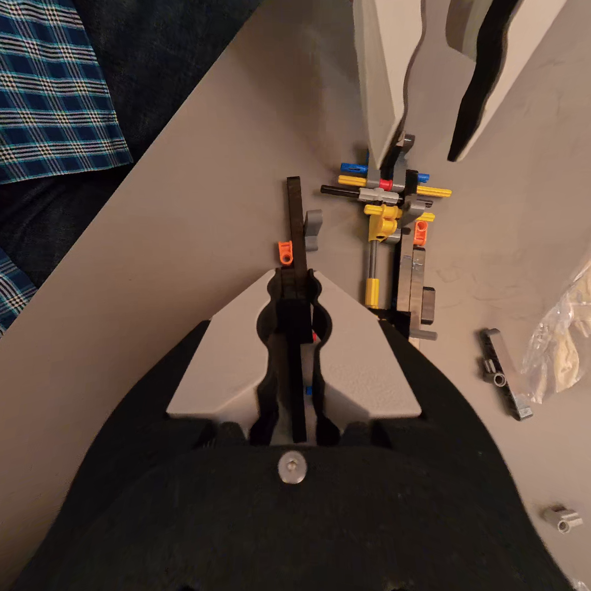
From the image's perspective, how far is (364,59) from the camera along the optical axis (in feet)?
0.334

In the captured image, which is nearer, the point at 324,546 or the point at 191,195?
the point at 324,546

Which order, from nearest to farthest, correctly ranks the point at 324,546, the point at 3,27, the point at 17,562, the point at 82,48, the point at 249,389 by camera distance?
the point at 324,546 < the point at 249,389 < the point at 17,562 < the point at 3,27 < the point at 82,48

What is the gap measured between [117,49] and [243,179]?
165mm

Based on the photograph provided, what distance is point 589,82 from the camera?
0.169 m

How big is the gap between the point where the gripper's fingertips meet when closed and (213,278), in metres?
0.052

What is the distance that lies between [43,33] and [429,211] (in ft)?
0.967

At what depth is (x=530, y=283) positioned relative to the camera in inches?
6.25

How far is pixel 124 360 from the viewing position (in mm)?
149

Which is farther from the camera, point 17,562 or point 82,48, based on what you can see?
point 82,48

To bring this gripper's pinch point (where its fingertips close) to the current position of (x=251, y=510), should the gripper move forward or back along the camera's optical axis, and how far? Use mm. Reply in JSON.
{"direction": "back", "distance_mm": 109}

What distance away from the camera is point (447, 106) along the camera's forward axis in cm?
16.6

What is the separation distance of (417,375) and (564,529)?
177 millimetres

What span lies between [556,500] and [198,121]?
323mm

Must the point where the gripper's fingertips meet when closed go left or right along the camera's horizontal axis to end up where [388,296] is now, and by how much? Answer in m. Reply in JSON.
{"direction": "right", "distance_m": 0.058}

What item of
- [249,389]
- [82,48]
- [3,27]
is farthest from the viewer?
[82,48]

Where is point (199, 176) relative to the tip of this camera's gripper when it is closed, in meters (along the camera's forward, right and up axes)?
(0.005, -0.062, 0.061)

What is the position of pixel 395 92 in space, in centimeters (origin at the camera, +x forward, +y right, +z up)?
(10.4, 4.2, 8.6)

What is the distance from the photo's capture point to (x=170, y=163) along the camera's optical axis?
15.8 centimetres

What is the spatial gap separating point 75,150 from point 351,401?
277 millimetres

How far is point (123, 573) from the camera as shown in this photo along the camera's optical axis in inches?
1.47

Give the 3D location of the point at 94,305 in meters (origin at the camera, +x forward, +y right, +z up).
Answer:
(0.150, -0.122, -0.006)

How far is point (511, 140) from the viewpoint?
0.165 m

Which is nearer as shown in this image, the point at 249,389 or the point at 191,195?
the point at 249,389

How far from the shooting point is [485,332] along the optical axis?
151 millimetres

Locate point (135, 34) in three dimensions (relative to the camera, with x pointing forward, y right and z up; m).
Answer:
(0.195, -0.126, 0.206)

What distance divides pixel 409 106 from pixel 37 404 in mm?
296
